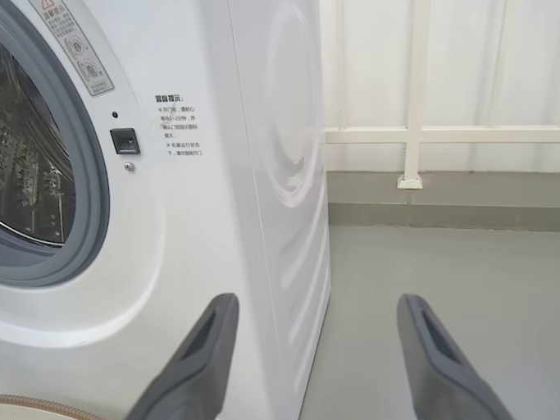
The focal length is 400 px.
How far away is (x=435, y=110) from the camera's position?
110.4 cm

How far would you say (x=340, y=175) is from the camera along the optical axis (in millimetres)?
1277

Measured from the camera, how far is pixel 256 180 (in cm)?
37.8

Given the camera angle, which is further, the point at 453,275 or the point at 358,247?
the point at 358,247

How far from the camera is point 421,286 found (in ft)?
2.795

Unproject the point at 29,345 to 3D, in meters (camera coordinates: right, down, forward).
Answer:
(-0.299, 0.163, 0.487)

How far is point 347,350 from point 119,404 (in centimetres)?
38.0

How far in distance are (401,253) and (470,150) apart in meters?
0.437

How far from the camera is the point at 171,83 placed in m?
0.298

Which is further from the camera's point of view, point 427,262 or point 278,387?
point 427,262

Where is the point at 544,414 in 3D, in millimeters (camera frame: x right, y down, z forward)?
(381, 295, 538)

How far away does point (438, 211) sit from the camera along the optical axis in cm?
108.2

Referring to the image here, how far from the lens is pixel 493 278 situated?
855 millimetres

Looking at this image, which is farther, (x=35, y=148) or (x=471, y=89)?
(x=471, y=89)

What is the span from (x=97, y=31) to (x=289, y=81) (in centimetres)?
21.8

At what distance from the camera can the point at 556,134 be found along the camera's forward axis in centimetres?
99.1

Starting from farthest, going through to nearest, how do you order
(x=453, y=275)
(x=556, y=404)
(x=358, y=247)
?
1. (x=358, y=247)
2. (x=453, y=275)
3. (x=556, y=404)

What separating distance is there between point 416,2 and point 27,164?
0.888 meters

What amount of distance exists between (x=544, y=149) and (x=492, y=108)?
0.236 m

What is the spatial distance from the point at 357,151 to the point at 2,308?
0.970 meters

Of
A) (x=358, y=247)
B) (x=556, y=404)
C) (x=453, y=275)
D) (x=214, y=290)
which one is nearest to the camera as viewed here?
(x=214, y=290)

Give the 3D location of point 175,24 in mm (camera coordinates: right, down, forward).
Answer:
(-68, -122, 280)

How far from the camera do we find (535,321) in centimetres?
71.5
